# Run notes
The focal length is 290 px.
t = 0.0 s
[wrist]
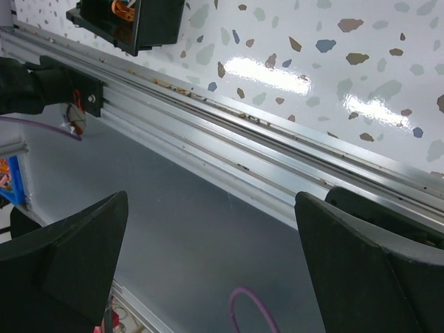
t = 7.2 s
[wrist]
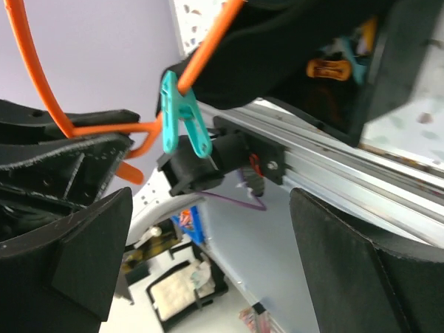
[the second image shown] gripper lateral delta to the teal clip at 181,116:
1.8 centimetres left
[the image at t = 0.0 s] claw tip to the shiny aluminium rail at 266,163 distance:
22.3 centimetres
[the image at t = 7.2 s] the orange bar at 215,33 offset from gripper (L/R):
0.2 centimetres right
